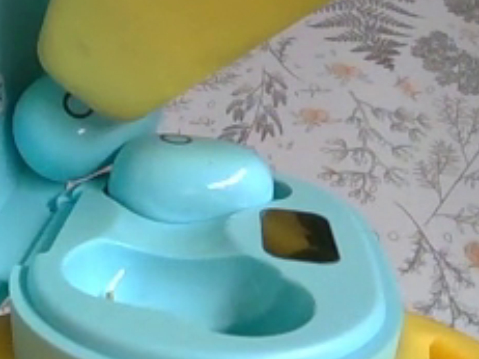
<question>Depth of the earbud near [173, 179] from the viewer? Round it. Write numbers in words.</question>
<answer>ten centimetres</answer>
<question>Looking at this picture, how long is the earbud near [173, 179]? Round it. Write numbers in words.</question>
<answer>two centimetres</answer>
<question>how far away is the rounded teal plastic charging case from the camera in this shot
Round it. Write numbers in words.</question>
<answer>seven centimetres</answer>
<question>Estimate the distance that separates the rounded teal plastic charging case near [206, 357] and the earbud near [173, 179]. Round it. Write numbers in words.</question>
<answer>three centimetres</answer>
